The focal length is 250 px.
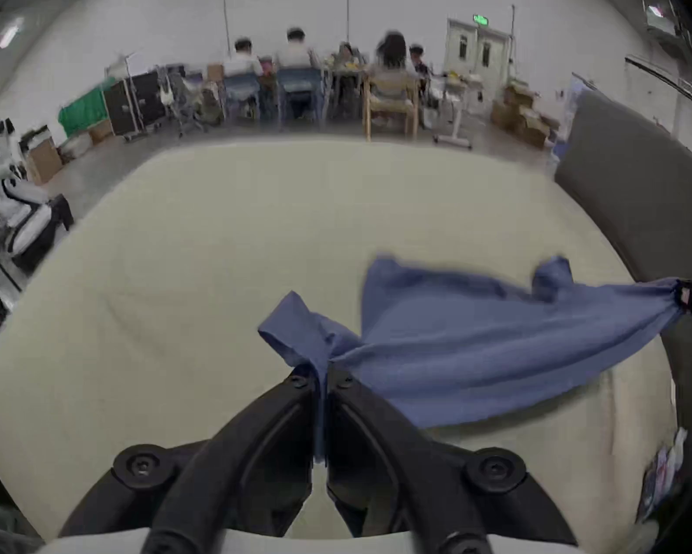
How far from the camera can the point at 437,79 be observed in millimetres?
2093

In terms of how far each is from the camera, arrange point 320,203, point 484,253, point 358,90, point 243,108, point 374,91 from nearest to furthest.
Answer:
1. point 484,253
2. point 320,203
3. point 374,91
4. point 243,108
5. point 358,90

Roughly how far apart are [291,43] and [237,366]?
3.063 metres

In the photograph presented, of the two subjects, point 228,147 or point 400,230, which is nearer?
point 400,230

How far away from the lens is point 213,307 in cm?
35.6

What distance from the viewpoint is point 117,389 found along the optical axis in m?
0.235

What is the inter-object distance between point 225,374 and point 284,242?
0.271 m

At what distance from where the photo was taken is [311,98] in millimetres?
2405

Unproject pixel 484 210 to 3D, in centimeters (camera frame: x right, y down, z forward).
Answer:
(38.1, -17.4, 59.9)

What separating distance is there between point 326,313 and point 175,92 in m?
3.647

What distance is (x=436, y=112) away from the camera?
9.265 feet

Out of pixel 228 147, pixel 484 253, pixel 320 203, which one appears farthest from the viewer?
pixel 228 147

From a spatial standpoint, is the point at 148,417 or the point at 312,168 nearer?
the point at 148,417

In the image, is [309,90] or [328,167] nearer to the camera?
[328,167]

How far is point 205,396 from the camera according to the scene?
0.263m

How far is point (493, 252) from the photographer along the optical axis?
19.04 inches

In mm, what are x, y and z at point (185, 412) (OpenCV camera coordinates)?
(-198, 180, 243)

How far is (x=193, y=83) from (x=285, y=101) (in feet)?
4.684

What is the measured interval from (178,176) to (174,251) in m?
0.451

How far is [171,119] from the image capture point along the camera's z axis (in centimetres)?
358.7

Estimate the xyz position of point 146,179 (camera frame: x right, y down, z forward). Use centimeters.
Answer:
(-76.2, -36.8, 69.1)

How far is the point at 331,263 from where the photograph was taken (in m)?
0.438

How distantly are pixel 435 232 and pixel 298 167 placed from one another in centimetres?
46.4
